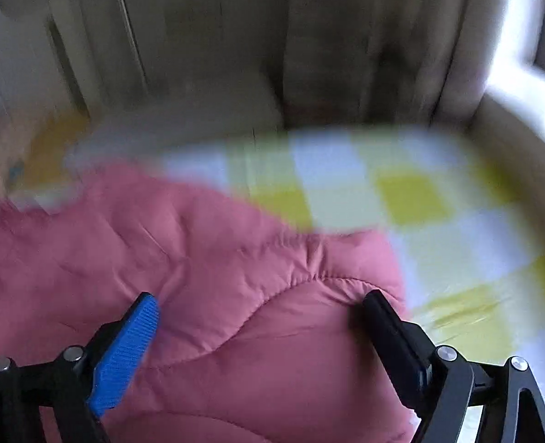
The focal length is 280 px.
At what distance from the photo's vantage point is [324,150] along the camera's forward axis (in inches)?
8.61

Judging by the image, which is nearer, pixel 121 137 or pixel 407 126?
pixel 407 126

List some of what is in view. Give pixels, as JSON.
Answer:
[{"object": "pink coat", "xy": [212, 266]}]

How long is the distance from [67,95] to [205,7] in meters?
0.564

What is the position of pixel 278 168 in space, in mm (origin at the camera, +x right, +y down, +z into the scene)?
(4, -39, 208)

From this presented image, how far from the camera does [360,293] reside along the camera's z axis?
110 millimetres

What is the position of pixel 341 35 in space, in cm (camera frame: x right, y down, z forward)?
(12.8, -33.3, 42.1)

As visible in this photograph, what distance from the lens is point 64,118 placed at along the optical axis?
0.651m

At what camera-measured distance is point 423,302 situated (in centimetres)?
14.0

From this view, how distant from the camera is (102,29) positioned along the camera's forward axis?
611 mm

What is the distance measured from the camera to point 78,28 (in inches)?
22.70

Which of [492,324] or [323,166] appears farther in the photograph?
[323,166]

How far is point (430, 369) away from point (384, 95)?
0.402m

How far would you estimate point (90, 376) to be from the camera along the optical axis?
0.060 metres

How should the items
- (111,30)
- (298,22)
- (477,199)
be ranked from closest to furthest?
1. (477,199)
2. (298,22)
3. (111,30)

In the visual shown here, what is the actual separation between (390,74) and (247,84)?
15.55 inches

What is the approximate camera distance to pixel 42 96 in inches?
27.41

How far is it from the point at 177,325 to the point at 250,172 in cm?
13.1
